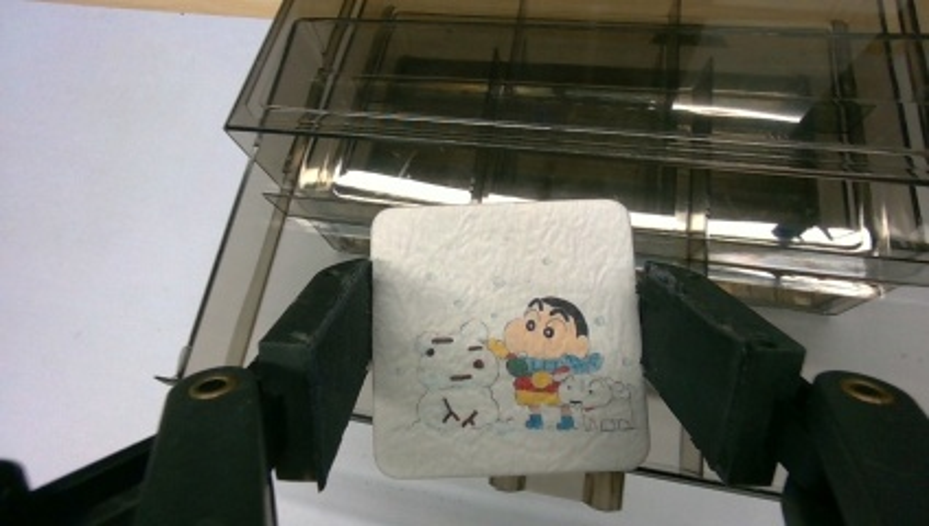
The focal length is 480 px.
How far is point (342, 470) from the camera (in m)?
0.207
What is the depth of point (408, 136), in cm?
15.0
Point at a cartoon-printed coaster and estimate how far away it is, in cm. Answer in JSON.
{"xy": [511, 389], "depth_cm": 9.0}
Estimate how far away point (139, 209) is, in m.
0.277
